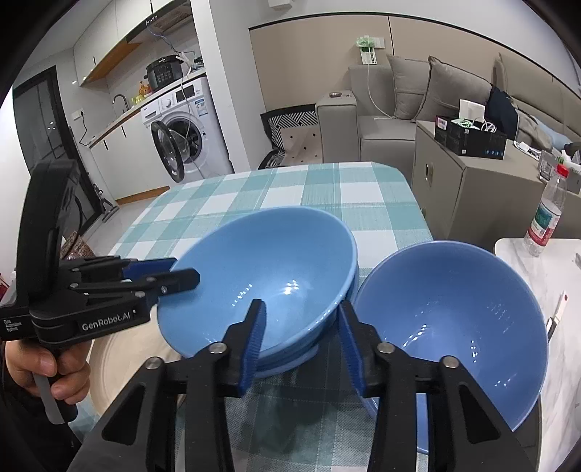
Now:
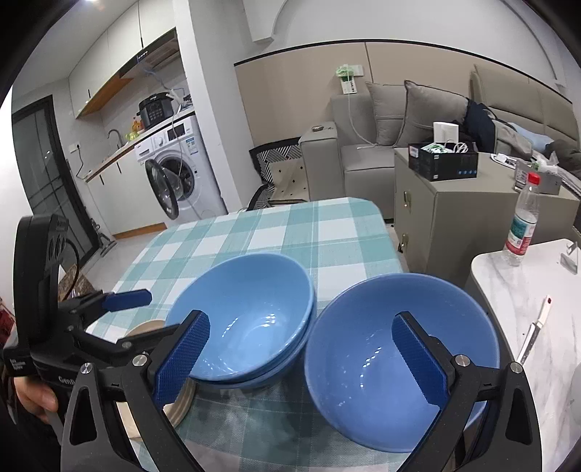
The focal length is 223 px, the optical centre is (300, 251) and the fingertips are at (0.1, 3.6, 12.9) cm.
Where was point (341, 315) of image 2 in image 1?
[387, 284]
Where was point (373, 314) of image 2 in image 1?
[421, 286]
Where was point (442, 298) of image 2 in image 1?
[492, 275]
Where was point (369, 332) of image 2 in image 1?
[416, 305]
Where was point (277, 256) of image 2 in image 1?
[310, 210]
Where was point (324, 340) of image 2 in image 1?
[368, 312]
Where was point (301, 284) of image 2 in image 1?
[338, 244]
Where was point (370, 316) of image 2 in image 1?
[417, 287]
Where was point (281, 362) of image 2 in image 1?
[315, 338]
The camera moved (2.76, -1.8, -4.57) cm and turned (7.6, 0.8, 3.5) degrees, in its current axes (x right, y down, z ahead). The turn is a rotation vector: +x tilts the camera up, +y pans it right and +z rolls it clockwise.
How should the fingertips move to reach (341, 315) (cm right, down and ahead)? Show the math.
In image 1: (387, 284)
Lens distortion: small
With the camera's turn undone = (387, 284) rotated by (-7.6, -0.8, -3.5) degrees = (389, 309)
Shift in x = 389 - 341 = 48 px
Pixels from centre = 389 - 300 = 89 px
Depth = (focal length × move right - pixels from centre × move ahead) / shift = (223 × 2.76 - 89 × (-4.57)) / 48 = (615.48 - (-406.73)) / 48 = 1022.21 / 48 = 21.3 cm
Right of the camera ≈ 4.0 cm
Down from the camera ≈ 6.4 cm
Offset = (right, down, depth) - fingertips = (4.0, 6.4, 21.3) - (0.1, 3.6, 12.9) = (3.9, 2.8, 8.4) cm
Between the fingers? no
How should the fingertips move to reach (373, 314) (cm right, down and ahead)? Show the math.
In image 1: (421, 286)
Lens distortion: too large to triangulate
Estimated depth ≈ 21.9 cm
Right of the camera ≈ 7.7 cm
Down from the camera ≈ 6.7 cm
Offset = (right, down, depth) - fingertips = (7.7, 6.7, 21.9) - (0.1, 3.6, 12.9) = (7.6, 3.1, 9.0) cm
Between the fingers? no
